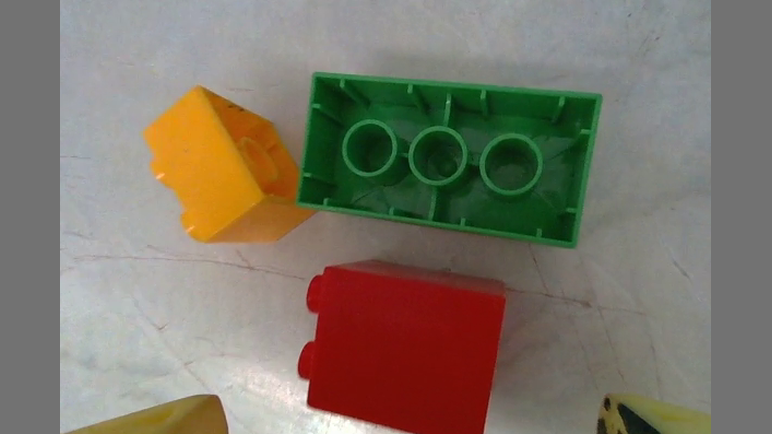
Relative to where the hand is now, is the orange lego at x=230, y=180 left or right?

Left

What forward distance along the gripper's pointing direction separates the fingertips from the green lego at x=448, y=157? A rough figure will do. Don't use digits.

Four centimetres

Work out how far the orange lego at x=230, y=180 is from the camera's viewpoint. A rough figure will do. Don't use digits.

Ten centimetres

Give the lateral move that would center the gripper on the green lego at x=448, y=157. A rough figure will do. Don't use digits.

Right: one centimetre

